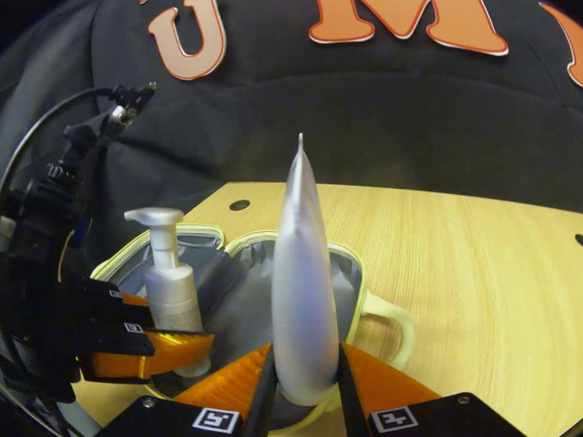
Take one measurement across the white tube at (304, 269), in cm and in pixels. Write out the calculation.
Physical size ≈ 2.5 cm
Edges: (273, 271), (329, 269)
Apparent size = √((329 - 273)² + (271 - 269)²) = 56 px
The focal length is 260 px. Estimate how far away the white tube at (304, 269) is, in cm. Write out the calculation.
Distance from the camera = focal length × physical size / apparent size = 260 × 2.5 / 56 = 11.6 cm
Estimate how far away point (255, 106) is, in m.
0.49
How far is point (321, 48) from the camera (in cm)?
35.3
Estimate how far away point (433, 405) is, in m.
0.06
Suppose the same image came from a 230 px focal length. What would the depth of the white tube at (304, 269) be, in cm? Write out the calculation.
Distance from the camera = focal length × physical size / apparent size = 230 × 2.5 / 56 = 10.3 cm
